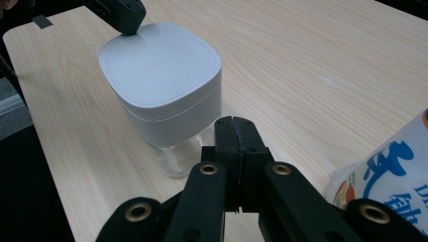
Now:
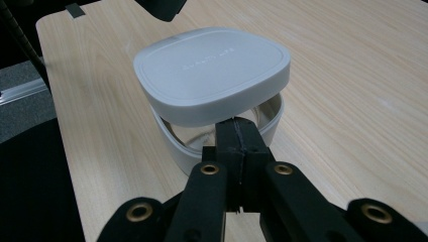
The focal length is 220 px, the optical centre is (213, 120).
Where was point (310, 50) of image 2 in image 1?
[263, 41]
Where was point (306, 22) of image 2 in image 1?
[259, 17]
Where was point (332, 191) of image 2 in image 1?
[284, 155]
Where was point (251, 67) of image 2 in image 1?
[191, 49]
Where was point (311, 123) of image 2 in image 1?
[265, 102]
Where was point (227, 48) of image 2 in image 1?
[173, 37]
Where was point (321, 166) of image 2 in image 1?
[274, 136]
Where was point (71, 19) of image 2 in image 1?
[38, 30]
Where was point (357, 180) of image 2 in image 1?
[305, 144]
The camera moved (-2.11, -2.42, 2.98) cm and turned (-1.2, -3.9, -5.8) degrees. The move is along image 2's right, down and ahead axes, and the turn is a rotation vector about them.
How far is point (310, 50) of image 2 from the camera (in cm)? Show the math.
Match in image 1: (263, 41)
Lens distortion: small
With the camera's turn undone = (263, 41) rotated by (1.2, 3.9, 5.8) degrees = (288, 41)
Shift in x = 288 − 310 = -22 px
Pixels from centre = 288 − 213 = 75 px
Depth = (focal length × move right − pixels from centre × move ahead) / shift = (220 × (-2.11) − 75 × 2.98) / (-22) = (-464.2 − 223.5) / (-22) = -687.7 / (-22) = 31.3 cm
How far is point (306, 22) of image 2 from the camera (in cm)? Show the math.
Match in image 1: (259, 17)
Lens distortion: small
With the camera's turn undone = (259, 17) rotated by (1.2, 3.9, 5.8) degrees = (286, 15)
Shift in x = 286 − 306 = -20 px
Pixels from centre = 286 − 213 = 73 px
Depth = (focal length × move right − pixels from centre × move ahead) / shift = (220 × (-2.11) − 73 × 2.98) / (-20) = (-464.2 − 217.54) / (-20) = -681.74 / (-20) = 34.1 cm
